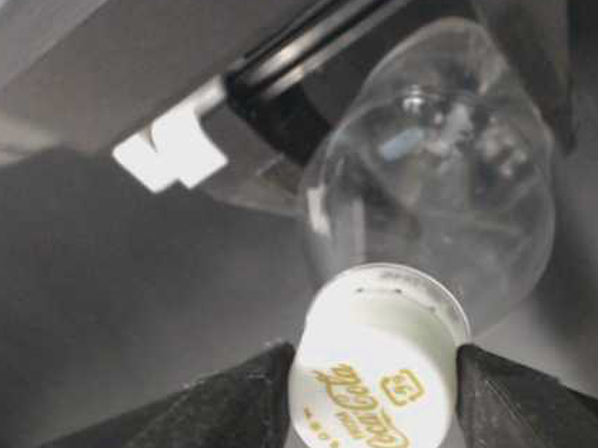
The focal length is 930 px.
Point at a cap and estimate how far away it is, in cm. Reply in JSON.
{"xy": [374, 381], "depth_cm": 15.5}
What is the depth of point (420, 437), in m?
0.16
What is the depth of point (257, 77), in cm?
25.7
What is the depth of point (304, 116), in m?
0.29
